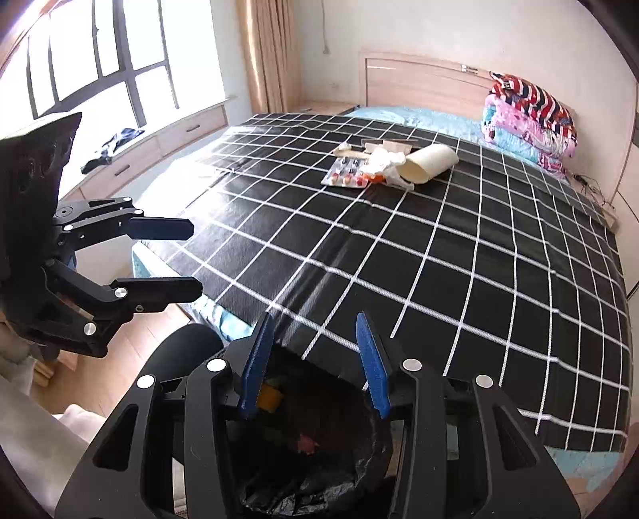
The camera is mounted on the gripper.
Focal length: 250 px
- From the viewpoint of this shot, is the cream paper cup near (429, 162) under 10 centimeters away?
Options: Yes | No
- No
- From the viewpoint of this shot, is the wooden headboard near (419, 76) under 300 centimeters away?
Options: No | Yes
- Yes
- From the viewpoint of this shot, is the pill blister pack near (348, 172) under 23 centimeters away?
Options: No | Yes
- No
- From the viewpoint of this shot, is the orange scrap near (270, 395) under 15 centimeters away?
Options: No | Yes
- No
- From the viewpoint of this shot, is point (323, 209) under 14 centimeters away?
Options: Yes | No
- No
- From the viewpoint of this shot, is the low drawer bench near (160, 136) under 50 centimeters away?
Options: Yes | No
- No
